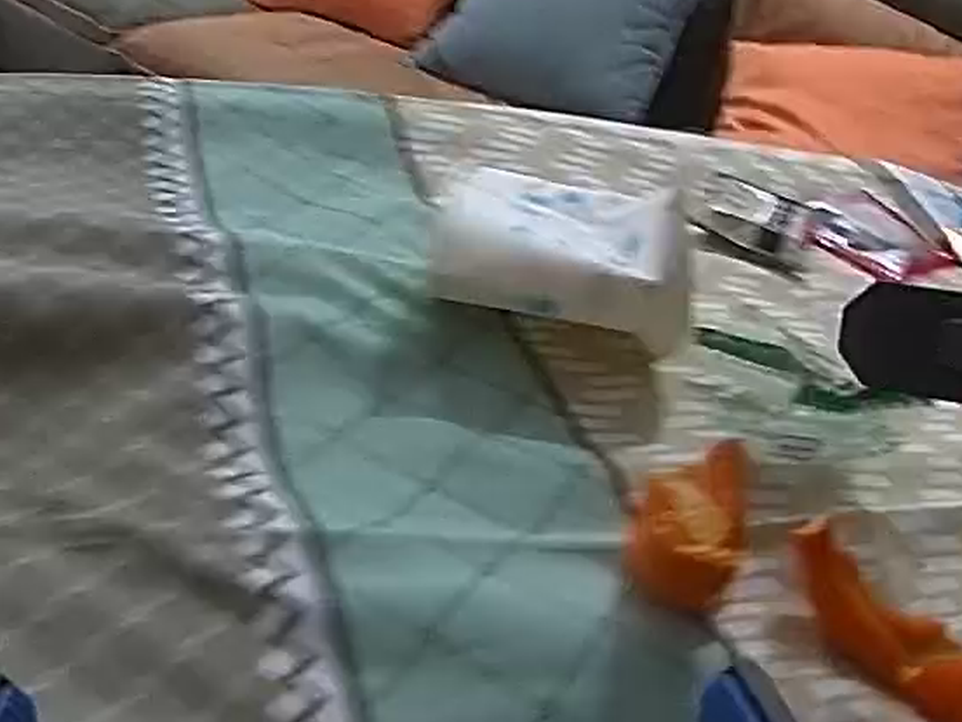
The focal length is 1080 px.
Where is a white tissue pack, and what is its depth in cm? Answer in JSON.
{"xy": [510, 240], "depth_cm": 28.5}
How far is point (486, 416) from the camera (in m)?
0.277
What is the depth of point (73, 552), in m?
0.202
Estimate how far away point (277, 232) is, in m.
0.331
